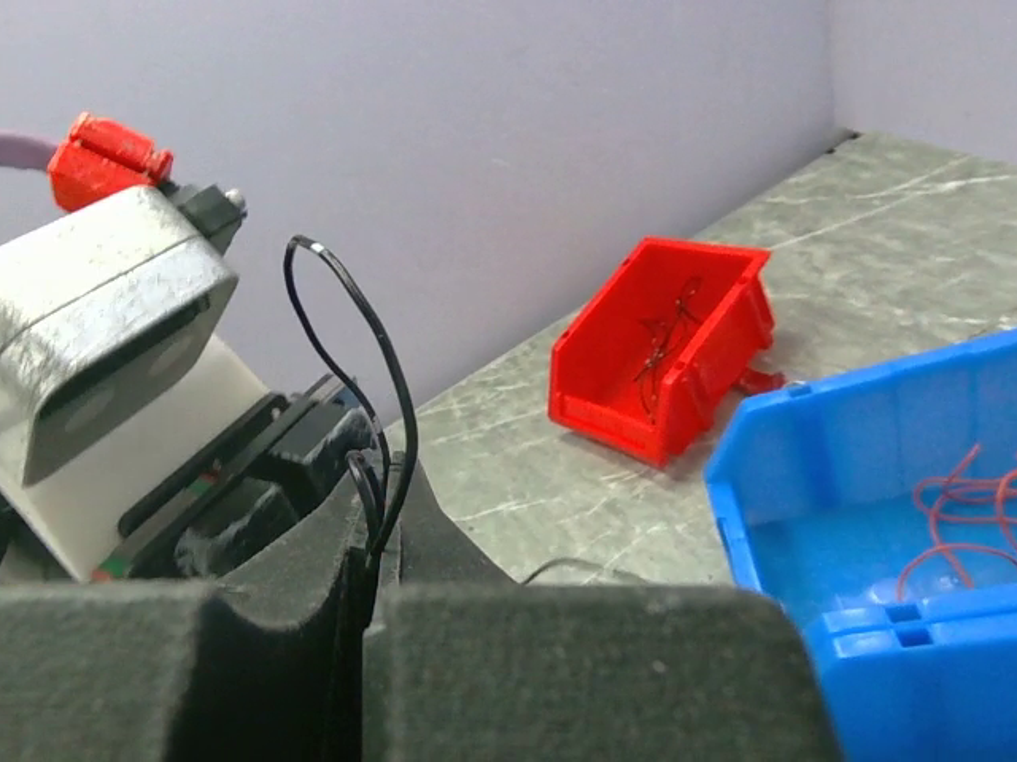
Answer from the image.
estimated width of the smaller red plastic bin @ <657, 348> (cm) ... 13
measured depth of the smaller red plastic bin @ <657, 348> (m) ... 0.61
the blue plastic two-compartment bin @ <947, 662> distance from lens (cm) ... 28
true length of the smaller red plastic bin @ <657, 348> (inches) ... 7
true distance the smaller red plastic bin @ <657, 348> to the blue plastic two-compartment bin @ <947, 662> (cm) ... 36
